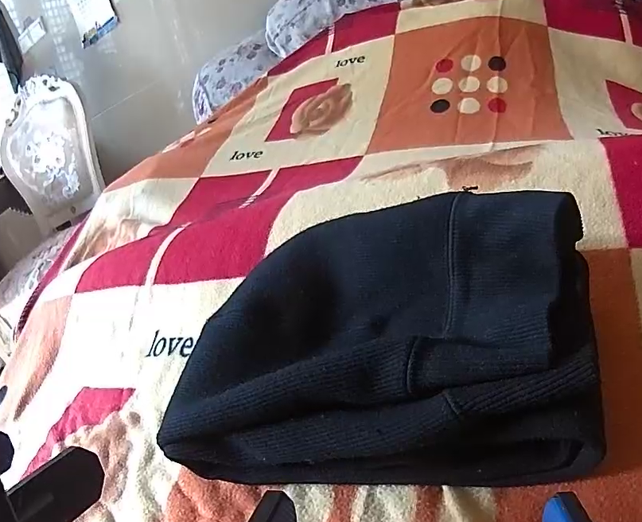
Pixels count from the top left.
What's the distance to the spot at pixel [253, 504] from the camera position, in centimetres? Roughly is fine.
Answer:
22 centimetres.
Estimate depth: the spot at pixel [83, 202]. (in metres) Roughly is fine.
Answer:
1.57 metres.
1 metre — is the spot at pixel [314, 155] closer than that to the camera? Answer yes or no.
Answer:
Yes.
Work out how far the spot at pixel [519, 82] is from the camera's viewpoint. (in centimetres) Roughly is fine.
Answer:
64 centimetres.
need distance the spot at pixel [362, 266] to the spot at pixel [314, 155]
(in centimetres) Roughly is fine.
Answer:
45 centimetres.
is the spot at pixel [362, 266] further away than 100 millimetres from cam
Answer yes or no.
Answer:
Yes.
